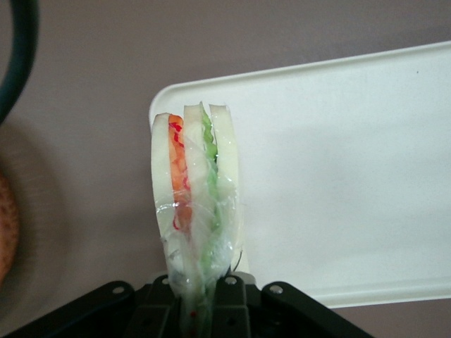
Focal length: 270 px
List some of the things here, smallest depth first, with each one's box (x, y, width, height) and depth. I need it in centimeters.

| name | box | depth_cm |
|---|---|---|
| brown round bread | [0, 173, 19, 113] | 28.7 |
| white rectangular tray | [149, 42, 302, 265] | 29.2 |

